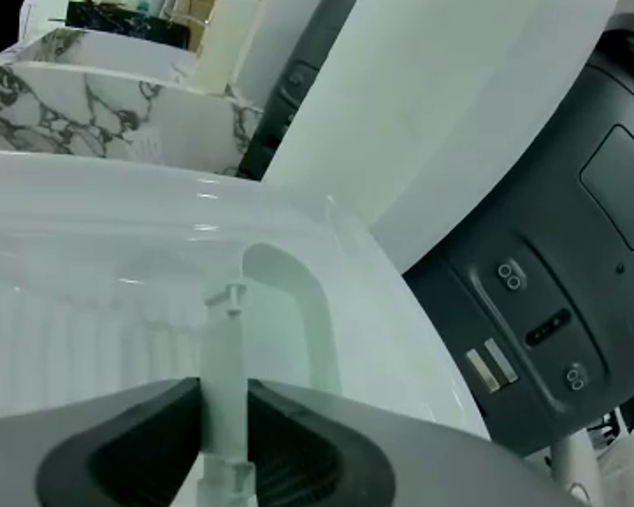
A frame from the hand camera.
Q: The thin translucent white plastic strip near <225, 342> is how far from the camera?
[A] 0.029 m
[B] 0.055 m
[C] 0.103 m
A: C
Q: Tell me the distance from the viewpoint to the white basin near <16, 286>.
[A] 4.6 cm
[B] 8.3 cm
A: B
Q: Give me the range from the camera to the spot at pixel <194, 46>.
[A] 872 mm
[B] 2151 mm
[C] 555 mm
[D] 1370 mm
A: A
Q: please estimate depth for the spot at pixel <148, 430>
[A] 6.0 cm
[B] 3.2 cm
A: A
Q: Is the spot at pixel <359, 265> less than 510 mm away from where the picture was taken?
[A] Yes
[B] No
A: A
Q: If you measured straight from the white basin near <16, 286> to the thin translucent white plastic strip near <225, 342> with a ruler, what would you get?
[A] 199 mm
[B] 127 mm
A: B
